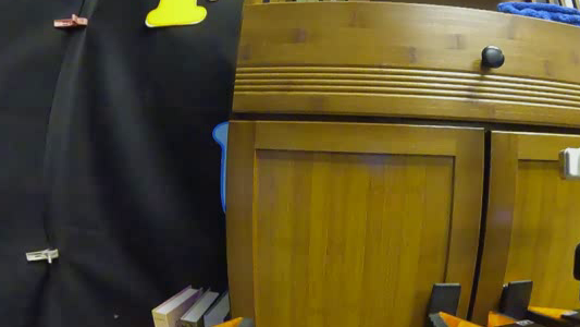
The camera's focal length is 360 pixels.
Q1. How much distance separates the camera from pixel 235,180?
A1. 37.6 cm

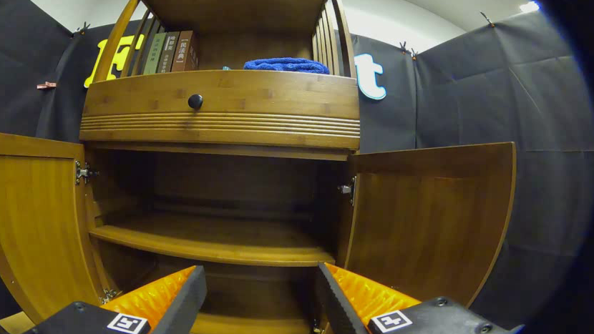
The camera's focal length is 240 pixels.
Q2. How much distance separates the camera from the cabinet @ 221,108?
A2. 21.6 cm

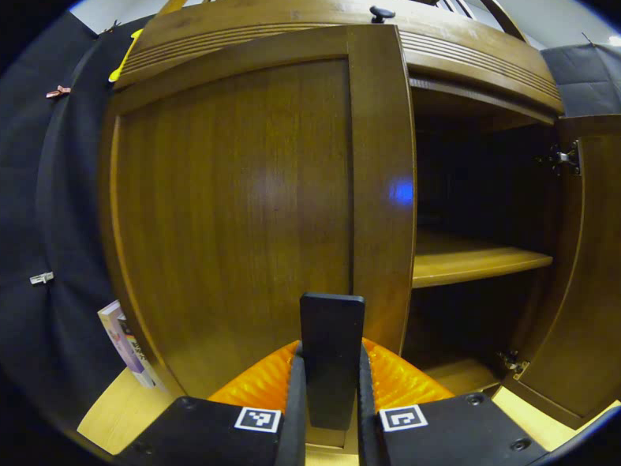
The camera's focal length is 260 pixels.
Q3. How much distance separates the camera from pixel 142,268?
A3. 19.5 cm

